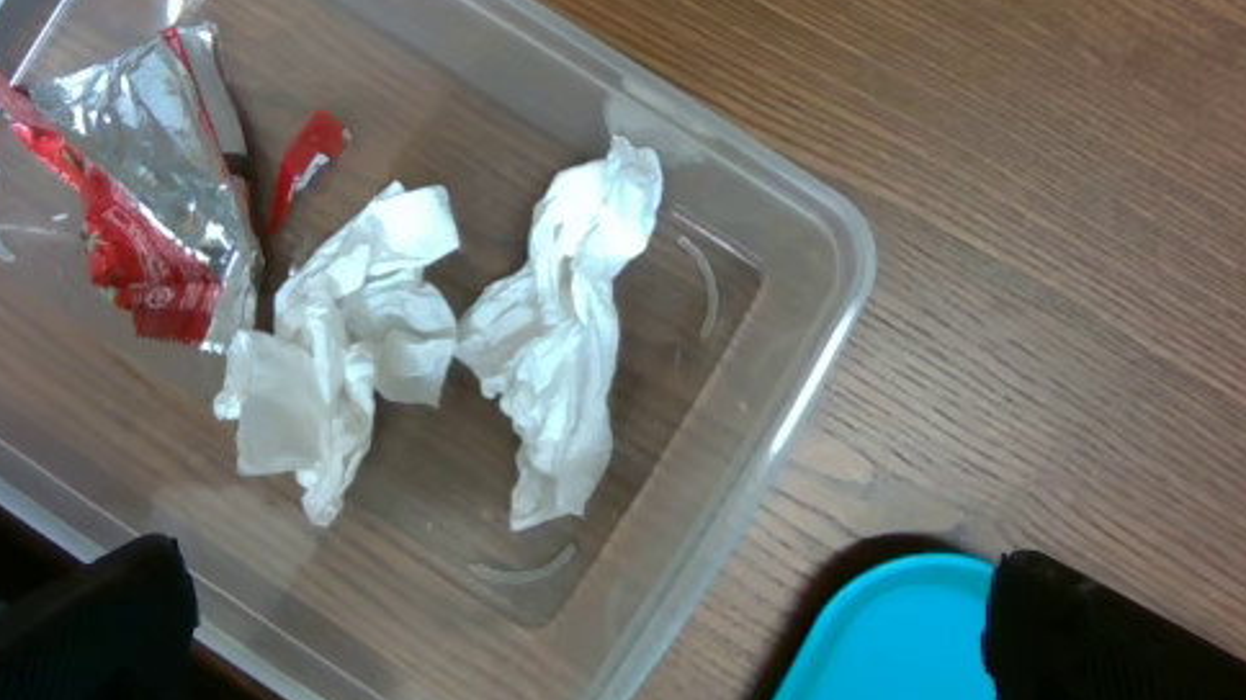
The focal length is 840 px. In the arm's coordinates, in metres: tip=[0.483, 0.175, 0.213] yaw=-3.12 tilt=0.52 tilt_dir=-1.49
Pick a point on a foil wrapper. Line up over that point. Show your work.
Foil wrapper: at (130, 122)
Where the gripper would land: (608, 426)
Error right in the image ≈ -0.181 m
Error up in the image ≈ 0.108 m
Image right, in the arm's axes = (cos(yaw), sin(yaw)) = (cos(-3.12), sin(-3.12)) = (-1.000, -0.022)
Image up, in the arm's axes = (-sin(yaw), cos(yaw)) = (0.022, -1.000)
Move = error right · image right + error up · image up = -0.181 · (-1.000, -0.022) + 0.108 · (0.022, -1.000) = (0.183, -0.104) m
Goal = tip + move = (0.483, 0.175) + (0.183, -0.104) = (0.666, 0.071) m
Distance to move = √(0.183² + (-0.104)²) = 0.210 m
Lined up before the move (within 0.02 m)? 0.210 ≥ 0.02, so no
